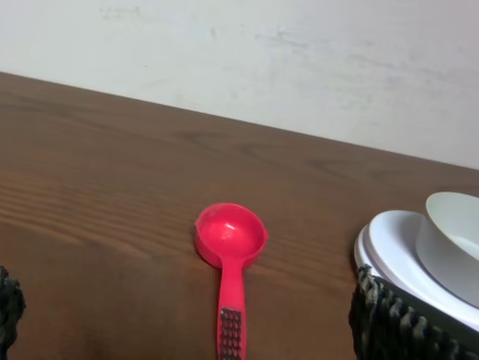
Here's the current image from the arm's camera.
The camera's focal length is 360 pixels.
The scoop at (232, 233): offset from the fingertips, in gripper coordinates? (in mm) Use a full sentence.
The TCP reaches the scoop at (232, 233) after a tool-frame translation of 41 millimeters to the right, 132 millimeters down and 206 millimeters forward.
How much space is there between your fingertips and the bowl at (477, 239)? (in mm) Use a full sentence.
The bowl is located 377 millimeters from the end effector's fingertips.
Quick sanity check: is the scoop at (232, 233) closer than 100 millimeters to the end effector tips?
no
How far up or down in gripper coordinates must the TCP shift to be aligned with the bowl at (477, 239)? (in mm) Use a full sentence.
The gripper's vertical error to the bowl at (477, 239), expressed in its own frame, is 141 millimeters down.
